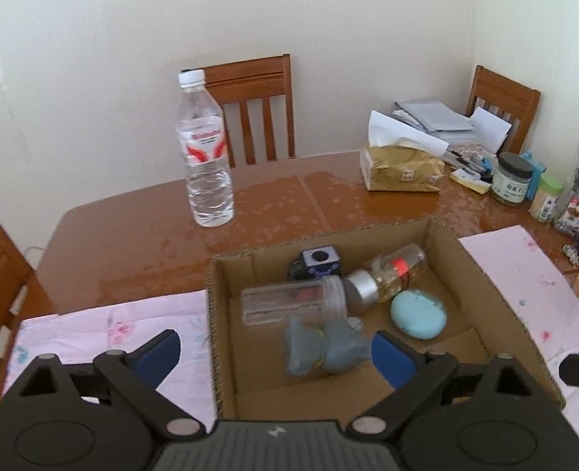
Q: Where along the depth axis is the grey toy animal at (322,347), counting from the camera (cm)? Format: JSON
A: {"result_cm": 23.1}
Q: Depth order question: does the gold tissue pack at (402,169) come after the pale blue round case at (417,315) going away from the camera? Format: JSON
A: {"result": true}
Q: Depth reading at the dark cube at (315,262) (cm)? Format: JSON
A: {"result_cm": 30.3}
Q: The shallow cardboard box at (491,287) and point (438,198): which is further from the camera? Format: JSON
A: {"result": "point (438,198)"}
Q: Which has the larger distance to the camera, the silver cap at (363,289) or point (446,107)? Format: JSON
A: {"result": "point (446,107)"}
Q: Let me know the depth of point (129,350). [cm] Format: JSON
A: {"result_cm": 29.2}
